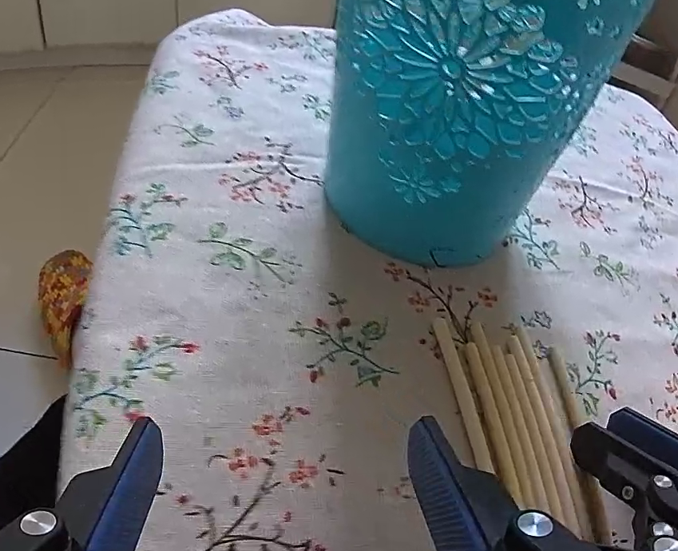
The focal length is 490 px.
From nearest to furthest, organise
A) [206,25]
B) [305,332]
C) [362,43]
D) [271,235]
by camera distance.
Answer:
[362,43] → [305,332] → [271,235] → [206,25]

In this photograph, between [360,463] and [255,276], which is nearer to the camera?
[360,463]

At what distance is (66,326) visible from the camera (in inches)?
21.25

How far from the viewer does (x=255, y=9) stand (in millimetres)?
1007

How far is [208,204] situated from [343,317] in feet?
0.28

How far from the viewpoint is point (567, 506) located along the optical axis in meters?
0.16

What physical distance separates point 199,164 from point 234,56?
0.13 metres

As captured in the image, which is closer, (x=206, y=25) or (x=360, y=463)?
(x=360, y=463)

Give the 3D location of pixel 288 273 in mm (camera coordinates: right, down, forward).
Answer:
(-21, -1, 207)

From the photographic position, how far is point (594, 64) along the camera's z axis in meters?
0.14

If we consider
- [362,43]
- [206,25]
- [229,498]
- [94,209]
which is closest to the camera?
[229,498]

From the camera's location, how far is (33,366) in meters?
0.58

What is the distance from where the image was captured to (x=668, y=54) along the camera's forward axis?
789 mm

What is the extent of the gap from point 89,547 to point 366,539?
0.325 feet

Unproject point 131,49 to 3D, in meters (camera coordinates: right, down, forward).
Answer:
(-0.504, -0.580, 1.063)

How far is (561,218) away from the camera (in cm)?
27.3

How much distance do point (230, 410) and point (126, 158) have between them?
0.15 m

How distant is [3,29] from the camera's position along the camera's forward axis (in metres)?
0.94

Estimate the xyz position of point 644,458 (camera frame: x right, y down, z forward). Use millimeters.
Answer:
(109, 61, 140)

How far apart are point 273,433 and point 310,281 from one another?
7.0 centimetres

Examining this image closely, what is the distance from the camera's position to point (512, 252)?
0.24 metres

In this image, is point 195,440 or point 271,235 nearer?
point 195,440
